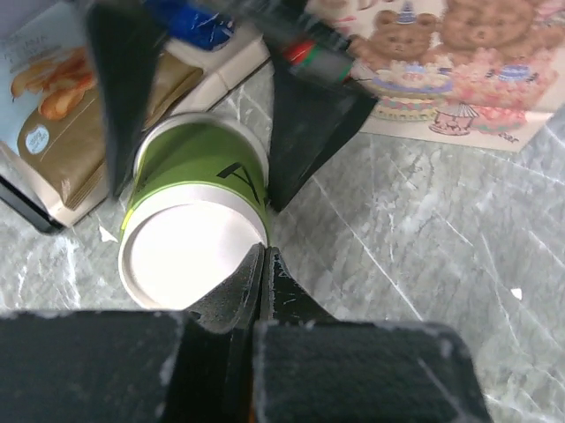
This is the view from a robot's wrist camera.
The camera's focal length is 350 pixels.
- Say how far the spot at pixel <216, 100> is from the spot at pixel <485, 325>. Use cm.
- About 34.7 centimetres.
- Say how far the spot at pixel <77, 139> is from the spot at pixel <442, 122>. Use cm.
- About 34.5 centimetres.
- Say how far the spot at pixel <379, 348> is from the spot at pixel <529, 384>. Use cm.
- About 31.0 centimetres.
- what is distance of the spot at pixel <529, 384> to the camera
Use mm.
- It's roughly 258 millimetres from the lens.
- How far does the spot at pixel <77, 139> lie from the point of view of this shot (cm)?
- Around 32.8 centimetres.
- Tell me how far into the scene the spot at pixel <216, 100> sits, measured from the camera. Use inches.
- The camera is 15.6 inches from the spot at pixel <216, 100>.
